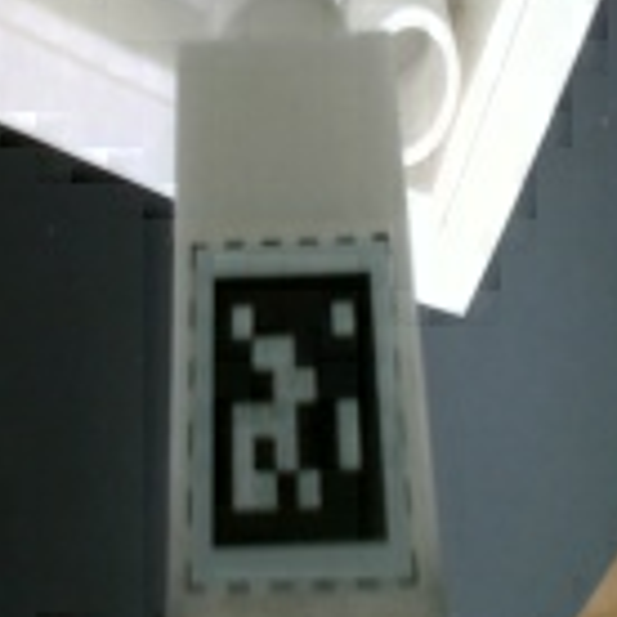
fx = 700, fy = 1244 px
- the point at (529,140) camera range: 0.236 metres
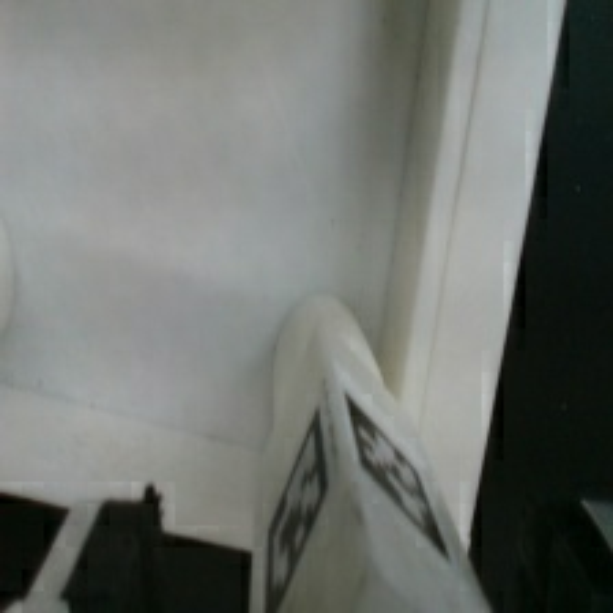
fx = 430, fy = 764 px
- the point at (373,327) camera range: 0.154 metres
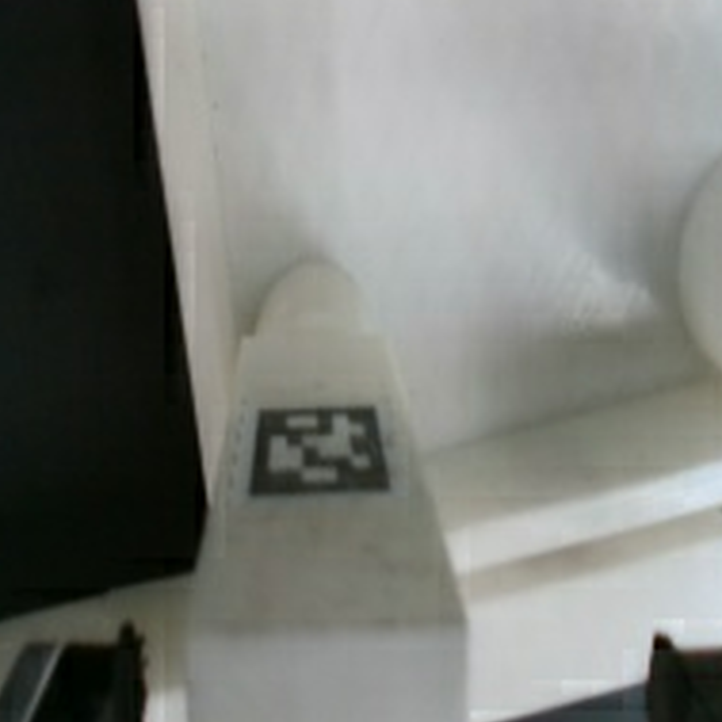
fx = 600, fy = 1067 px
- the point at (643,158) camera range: 0.158 metres
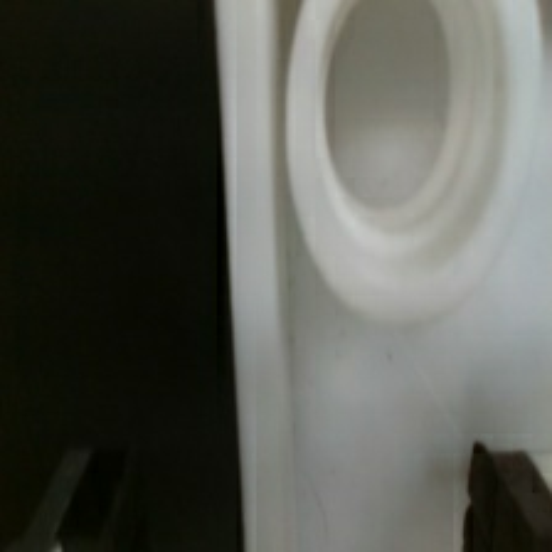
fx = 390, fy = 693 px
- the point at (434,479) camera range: 0.101 metres
